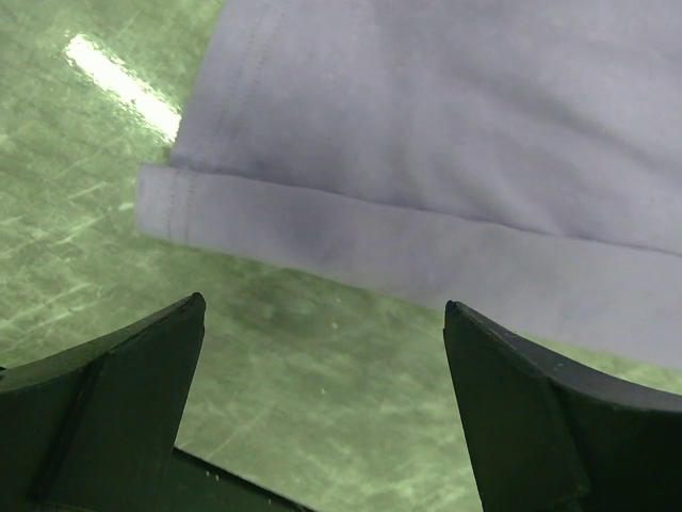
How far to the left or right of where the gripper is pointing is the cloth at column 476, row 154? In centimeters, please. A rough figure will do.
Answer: 7 cm to the right
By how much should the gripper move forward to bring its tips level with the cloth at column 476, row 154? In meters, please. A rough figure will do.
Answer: 0.07 m
